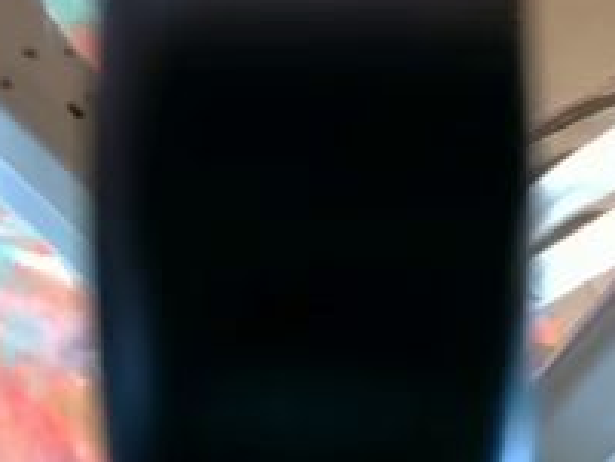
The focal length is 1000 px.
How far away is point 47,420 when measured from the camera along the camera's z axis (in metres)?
1.477

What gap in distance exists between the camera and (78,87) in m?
0.385

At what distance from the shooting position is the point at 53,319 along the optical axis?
1.386 m

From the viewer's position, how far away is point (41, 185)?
368 mm

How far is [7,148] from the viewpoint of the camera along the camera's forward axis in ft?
1.203

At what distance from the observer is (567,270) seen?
3.135 ft
